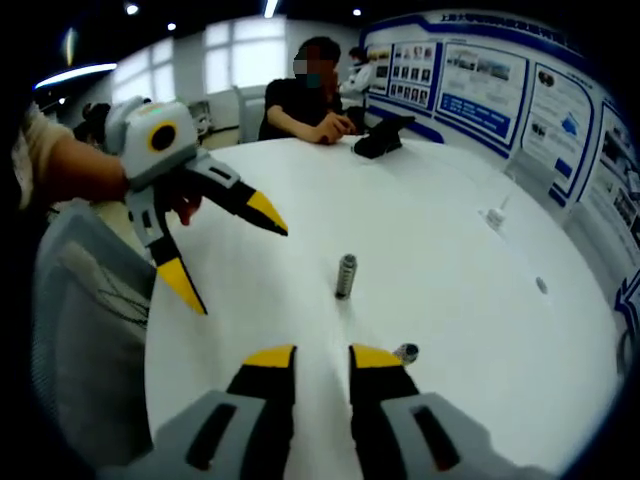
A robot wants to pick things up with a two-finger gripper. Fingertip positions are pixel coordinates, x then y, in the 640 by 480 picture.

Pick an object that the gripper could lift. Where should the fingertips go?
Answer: [[326, 276], [364, 284]]

